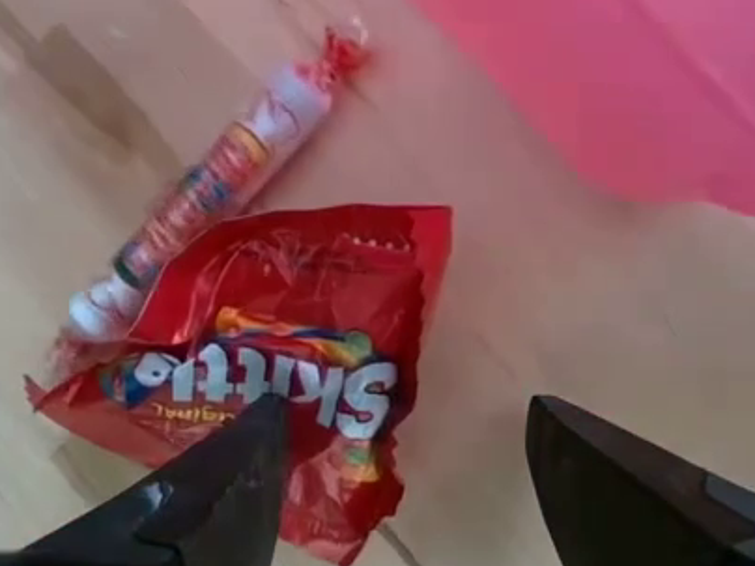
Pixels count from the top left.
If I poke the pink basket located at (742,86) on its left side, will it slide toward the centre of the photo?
No
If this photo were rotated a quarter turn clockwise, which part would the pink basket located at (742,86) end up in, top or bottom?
Bottom
